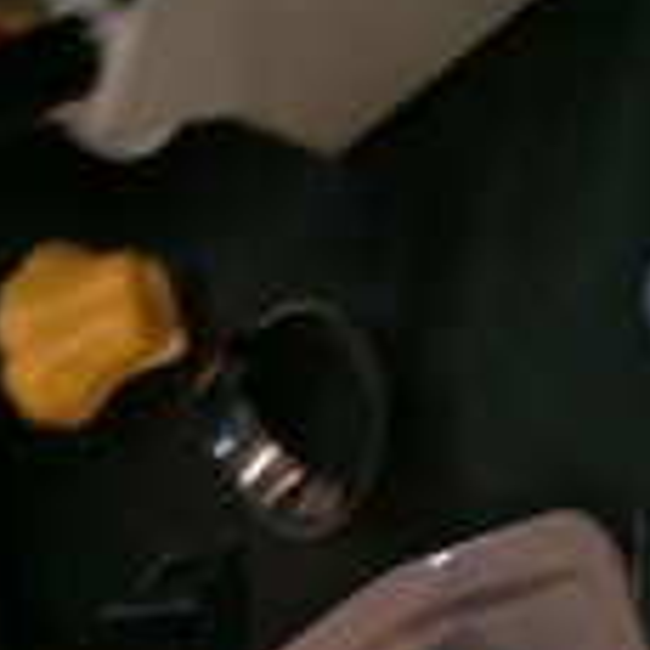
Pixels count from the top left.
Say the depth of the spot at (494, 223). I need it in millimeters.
The depth is 296 mm.
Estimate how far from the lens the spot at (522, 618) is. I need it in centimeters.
I'd estimate 29 cm.
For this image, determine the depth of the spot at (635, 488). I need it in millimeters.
The depth is 271 mm.
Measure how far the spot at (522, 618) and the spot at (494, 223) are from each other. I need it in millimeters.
It's about 99 mm.
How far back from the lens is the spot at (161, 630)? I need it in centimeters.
11 cm.
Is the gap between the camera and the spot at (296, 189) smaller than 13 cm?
no
